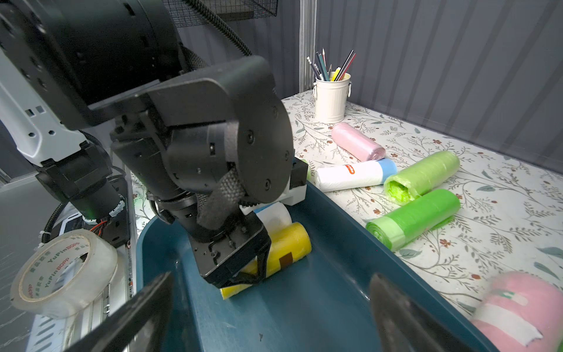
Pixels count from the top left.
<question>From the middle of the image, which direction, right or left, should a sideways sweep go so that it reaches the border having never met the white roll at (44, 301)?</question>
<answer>right</answer>
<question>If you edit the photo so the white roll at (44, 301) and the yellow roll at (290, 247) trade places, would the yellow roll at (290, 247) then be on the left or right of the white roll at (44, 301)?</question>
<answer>left</answer>
